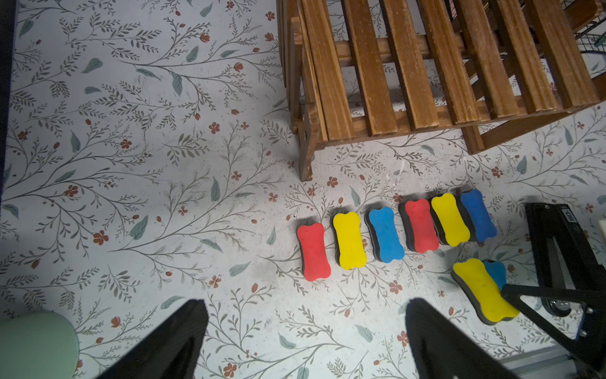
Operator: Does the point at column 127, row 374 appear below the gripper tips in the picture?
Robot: Yes.
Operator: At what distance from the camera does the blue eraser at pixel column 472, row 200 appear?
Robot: The blue eraser at pixel column 472, row 200 sits about 12.3 inches away.
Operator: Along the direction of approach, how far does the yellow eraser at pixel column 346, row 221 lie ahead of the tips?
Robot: Around 7.2 inches to go.
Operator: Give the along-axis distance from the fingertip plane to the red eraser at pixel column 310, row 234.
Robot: About 6.7 inches, forward only.
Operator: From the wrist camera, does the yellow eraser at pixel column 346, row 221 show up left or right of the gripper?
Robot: Right, I think.
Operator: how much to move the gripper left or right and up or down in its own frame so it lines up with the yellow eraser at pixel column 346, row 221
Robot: To line the gripper up with the yellow eraser at pixel column 346, row 221 in its own frame, it should move 2.4 inches right and 3.3 inches down.
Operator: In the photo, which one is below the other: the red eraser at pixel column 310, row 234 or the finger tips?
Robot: In the photo, the finger tips are below the red eraser at pixel column 310, row 234.
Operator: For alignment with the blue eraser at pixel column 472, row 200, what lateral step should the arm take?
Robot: Around 9.9 inches right.
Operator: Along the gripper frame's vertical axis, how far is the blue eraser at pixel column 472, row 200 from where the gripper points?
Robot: The up/down move of the end effector in its own frame that lines it up with the blue eraser at pixel column 472, row 200 is 2.7 inches down.
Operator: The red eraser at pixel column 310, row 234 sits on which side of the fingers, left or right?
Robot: Confirmed: right.
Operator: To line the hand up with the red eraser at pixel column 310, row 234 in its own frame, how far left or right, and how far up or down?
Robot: To center the red eraser at pixel column 310, row 234 on the tool axis, the gripper moves 0.4 inches right and 3.7 inches down.
